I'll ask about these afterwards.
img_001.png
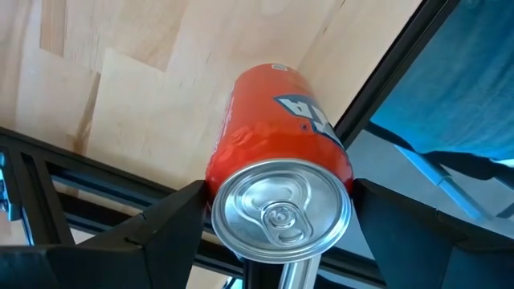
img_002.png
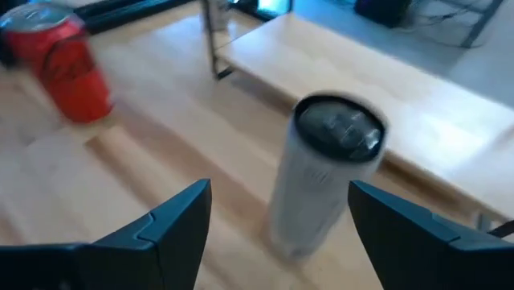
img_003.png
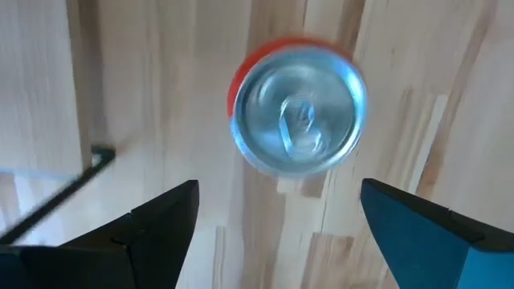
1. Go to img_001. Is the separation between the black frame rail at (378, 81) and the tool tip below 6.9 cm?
no
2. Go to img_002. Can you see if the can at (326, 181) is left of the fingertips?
no
